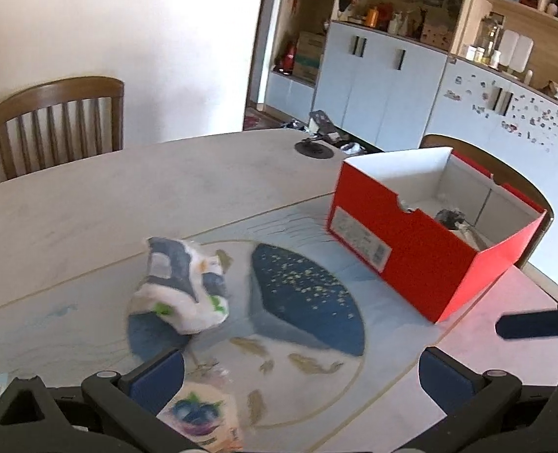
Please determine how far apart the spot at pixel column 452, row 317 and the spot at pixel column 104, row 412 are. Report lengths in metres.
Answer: roughly 0.420 metres
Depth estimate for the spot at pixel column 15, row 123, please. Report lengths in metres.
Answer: 0.921 metres.
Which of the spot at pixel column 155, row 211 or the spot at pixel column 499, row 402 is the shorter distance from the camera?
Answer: The spot at pixel column 499, row 402 is closest.
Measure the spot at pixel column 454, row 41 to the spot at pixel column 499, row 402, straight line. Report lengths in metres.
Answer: It's about 2.307 metres.
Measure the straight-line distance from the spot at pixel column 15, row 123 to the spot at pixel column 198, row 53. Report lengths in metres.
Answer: About 0.705 metres, straight-line.
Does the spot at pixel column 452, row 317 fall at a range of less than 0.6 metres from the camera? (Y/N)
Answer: Y
